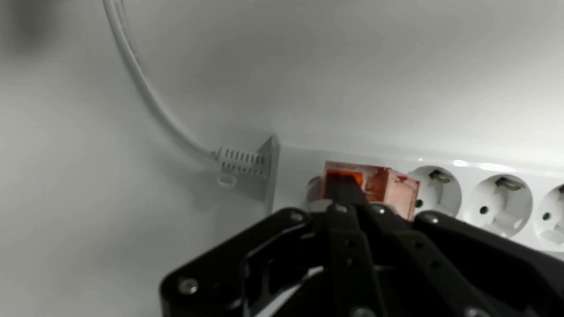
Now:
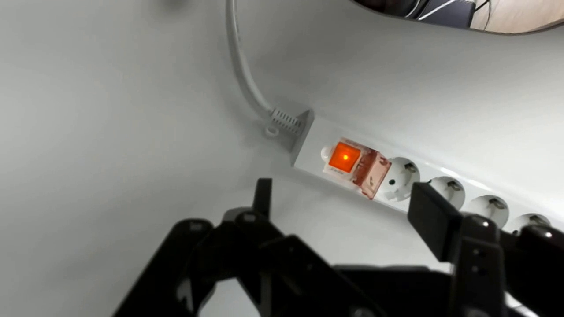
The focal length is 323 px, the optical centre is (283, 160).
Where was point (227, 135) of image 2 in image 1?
[167, 204]
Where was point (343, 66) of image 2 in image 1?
[301, 61]
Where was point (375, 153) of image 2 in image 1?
[385, 171]
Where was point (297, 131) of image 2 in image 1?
[262, 171]
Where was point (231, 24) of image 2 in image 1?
[123, 45]
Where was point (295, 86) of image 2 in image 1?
[242, 108]
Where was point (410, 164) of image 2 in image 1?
[438, 172]
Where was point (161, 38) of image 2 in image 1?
[26, 92]
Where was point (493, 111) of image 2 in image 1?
[522, 67]
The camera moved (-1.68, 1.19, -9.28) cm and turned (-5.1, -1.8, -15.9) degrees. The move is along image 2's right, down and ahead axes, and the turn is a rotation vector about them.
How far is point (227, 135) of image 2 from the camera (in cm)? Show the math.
Match in image 1: (167, 204)
Lens distortion: small
Corrected for the turn = (167, 204) rotated by (5.1, 1.8, 15.9) degrees = (175, 144)
Parallax in x = 175 - 227 = -52 px
Pixels from centre = 175 - 283 = -108 px
Depth = (focal length * move right - pixels from centre * move ahead) / parallax = (323 * (-1.68) - (-108) * (-9.28)) / (-52) = (-542.64 - 1002.24) / (-52) = -1544.88 / (-52) = 29.7 cm
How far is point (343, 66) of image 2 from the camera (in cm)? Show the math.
Match in image 1: (301, 61)
Lens distortion: small
Corrected for the turn = (301, 61) rotated by (5.1, 1.8, 15.9) degrees = (343, 39)
Parallax in y = 39 - 66 = -27 px
Pixels from centre = 39 - 160 = -121 px
Depth = (focal length * move down - pixels from centre * move ahead) / parallax = (323 * 1.19 - (-121) * (-9.28)) / (-27) = (384.37 - 1122.88) / (-27) = -738.51 / (-27) = 27.4 cm
